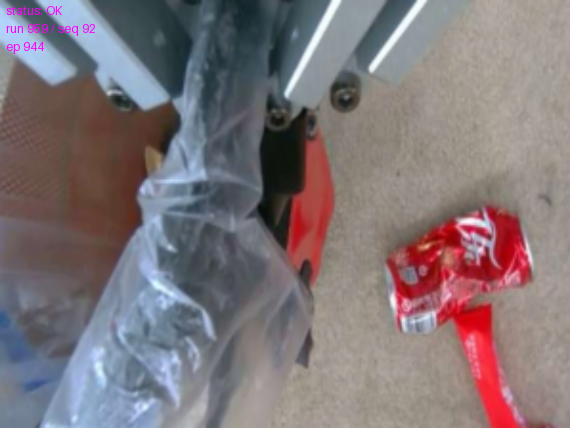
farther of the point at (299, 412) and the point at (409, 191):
The point at (299, 412)
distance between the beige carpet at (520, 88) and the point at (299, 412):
0.351 m
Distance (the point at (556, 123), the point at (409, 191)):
0.139 m
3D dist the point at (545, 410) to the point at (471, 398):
0.065 m
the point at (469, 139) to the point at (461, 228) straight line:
0.069 m
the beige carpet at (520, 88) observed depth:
0.317 m
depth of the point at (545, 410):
0.324 m
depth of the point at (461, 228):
0.320 m
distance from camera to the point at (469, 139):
0.333 m
